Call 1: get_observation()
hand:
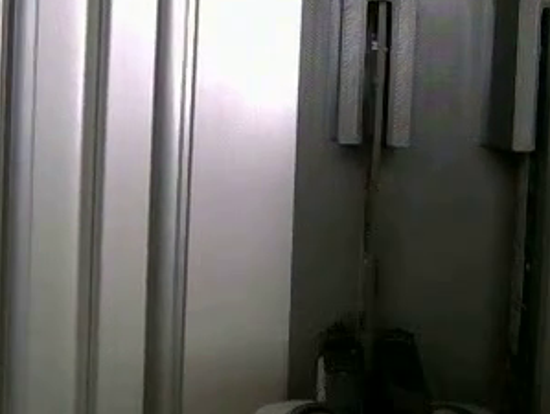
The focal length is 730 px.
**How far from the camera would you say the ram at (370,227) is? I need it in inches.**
7 in

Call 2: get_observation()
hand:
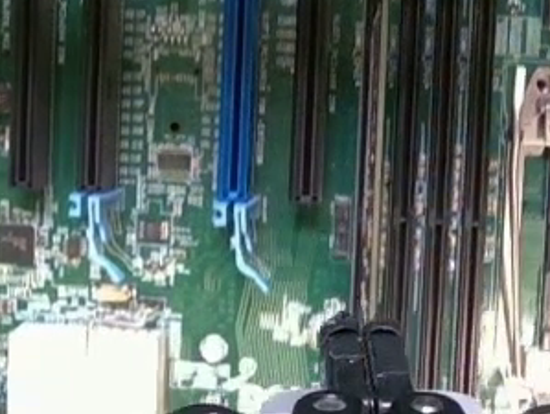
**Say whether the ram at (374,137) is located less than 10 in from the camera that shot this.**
yes

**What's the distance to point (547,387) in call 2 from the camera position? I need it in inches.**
8 in

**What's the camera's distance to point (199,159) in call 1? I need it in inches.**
7 in

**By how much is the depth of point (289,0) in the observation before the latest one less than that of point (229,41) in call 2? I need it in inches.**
1 in

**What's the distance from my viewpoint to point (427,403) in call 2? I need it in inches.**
5 in

